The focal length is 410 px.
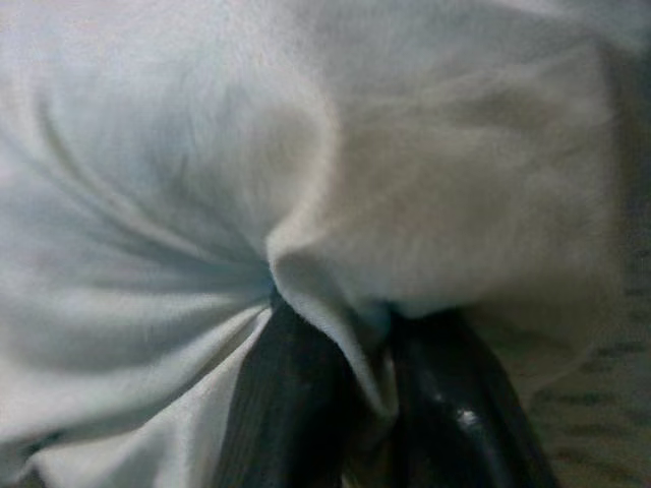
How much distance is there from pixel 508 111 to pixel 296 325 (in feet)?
0.154

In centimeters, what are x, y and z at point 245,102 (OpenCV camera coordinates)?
(-1.2, -2.1, 6.4)

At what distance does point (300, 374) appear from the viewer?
6.0 cm

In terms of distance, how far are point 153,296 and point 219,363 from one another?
0.071ft

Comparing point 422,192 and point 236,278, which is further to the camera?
point 236,278

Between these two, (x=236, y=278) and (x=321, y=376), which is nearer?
(x=321, y=376)

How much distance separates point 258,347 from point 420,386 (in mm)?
25

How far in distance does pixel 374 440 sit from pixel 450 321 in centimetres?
2.4

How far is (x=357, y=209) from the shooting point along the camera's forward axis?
0.058 metres

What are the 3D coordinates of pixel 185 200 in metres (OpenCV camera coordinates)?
(-0.026, -0.007, 0.079)

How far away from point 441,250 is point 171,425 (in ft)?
0.230

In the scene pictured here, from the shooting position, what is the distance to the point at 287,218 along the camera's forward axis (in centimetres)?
6.3

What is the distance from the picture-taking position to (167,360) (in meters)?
0.096

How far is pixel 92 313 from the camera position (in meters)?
0.099

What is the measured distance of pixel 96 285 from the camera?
3.85 inches

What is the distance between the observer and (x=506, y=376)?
0.062 m

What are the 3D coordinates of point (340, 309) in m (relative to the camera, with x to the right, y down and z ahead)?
(0.002, 0.011, 0.063)

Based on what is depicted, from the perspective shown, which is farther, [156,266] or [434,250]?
[156,266]

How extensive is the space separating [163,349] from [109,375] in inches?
0.69

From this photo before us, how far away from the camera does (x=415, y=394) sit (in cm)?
6.1

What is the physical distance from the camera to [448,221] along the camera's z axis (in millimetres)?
59
